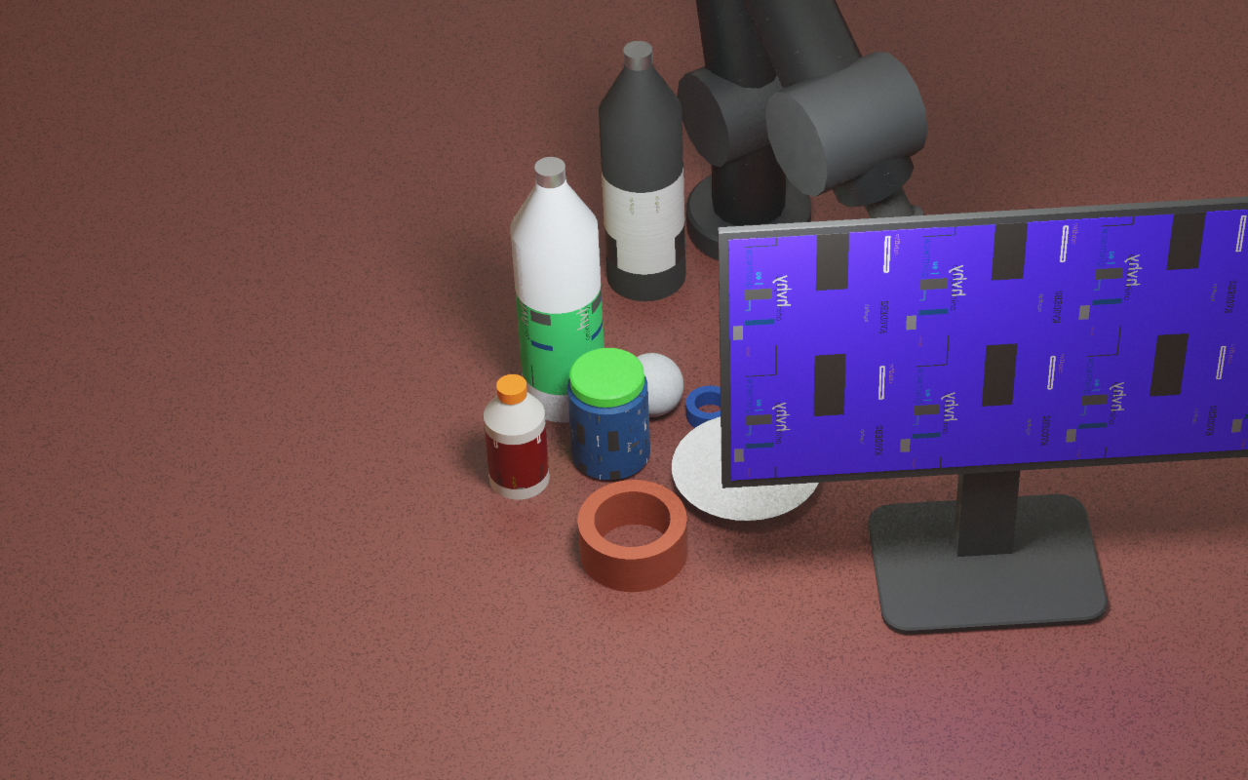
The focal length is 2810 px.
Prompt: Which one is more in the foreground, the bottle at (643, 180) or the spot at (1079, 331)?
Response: the spot at (1079, 331)

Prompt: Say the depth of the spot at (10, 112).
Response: 3.37m

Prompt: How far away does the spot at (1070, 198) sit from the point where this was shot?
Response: 3.18m

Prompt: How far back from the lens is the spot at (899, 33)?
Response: 3.42m

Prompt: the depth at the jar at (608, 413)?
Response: 2.81m

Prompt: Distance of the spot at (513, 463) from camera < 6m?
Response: yep

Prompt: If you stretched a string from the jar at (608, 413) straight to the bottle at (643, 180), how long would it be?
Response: 0.29m

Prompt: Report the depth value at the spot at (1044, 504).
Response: 2.83m

